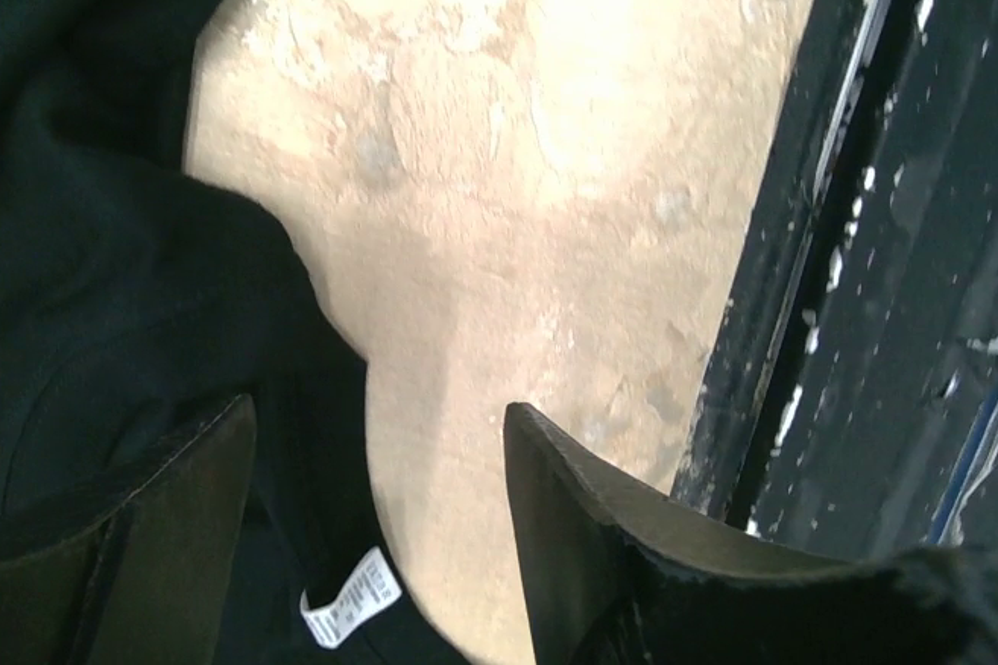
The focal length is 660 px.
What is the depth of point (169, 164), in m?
0.158
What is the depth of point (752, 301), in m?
0.186
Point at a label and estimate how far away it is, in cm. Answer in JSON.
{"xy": [368, 592], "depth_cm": 18.9}
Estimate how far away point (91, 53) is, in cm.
15.0
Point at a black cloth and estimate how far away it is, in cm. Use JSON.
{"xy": [25, 292], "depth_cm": 15.8}
